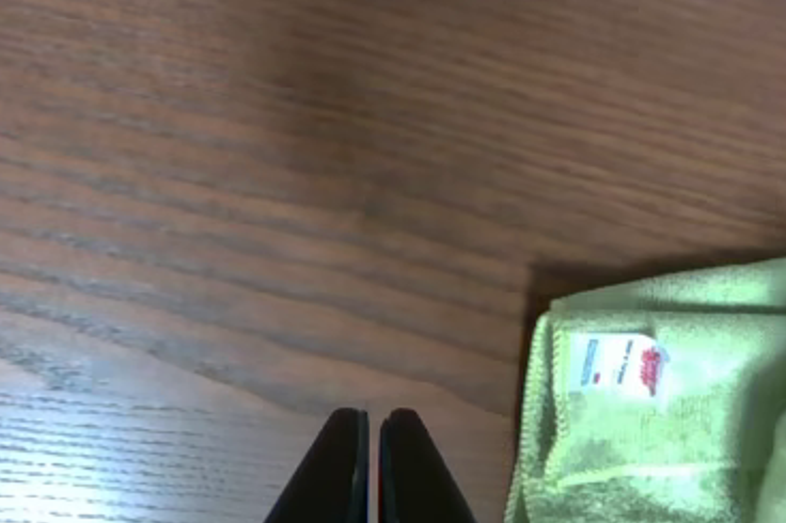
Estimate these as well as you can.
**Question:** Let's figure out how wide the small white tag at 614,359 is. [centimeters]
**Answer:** 2.0

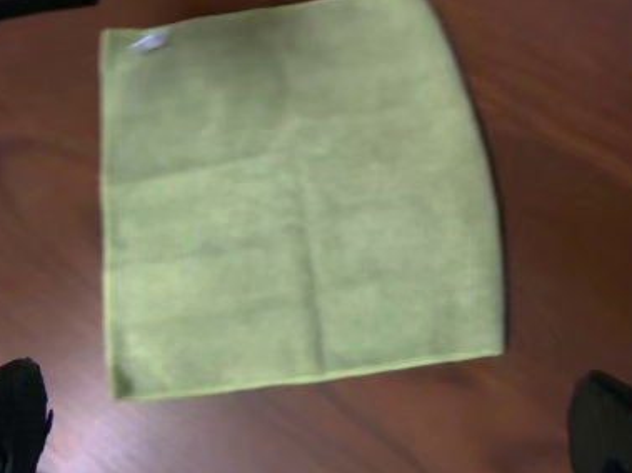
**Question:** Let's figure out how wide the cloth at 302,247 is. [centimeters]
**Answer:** 29.0

